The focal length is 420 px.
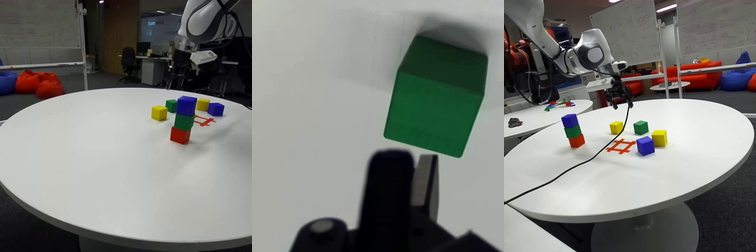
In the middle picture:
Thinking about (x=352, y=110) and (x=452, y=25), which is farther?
(x=352, y=110)

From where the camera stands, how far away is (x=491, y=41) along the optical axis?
0.257m

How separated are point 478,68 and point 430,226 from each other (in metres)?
0.159

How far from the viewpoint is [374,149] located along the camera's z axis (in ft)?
1.091

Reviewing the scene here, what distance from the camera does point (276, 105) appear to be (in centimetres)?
33.1

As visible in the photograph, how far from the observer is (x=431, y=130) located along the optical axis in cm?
24.6

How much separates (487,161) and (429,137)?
0.085 m

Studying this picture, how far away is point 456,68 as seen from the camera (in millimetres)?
243

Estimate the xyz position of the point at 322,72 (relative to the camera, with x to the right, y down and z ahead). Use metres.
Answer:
(-0.036, -0.037, 0.304)

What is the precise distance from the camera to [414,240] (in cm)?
10.4

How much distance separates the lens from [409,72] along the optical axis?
0.230 m

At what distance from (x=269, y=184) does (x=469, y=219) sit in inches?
6.76

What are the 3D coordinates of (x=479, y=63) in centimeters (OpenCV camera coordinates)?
(6.2, -3.9, 25.2)

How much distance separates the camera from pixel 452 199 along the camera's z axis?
0.343 metres

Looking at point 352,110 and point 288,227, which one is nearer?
point 352,110

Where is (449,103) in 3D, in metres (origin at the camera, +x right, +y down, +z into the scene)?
(0.040, -0.012, 0.232)

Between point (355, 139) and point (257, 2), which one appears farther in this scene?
point (355, 139)

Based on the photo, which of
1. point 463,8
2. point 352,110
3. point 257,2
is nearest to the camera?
point 463,8

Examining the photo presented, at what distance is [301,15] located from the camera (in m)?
0.283

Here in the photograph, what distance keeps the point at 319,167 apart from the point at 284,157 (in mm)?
29

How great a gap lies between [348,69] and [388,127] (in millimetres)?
64

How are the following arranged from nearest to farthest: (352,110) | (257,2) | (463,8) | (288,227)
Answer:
(463,8)
(257,2)
(352,110)
(288,227)

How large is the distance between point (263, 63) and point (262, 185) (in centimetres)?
12.1
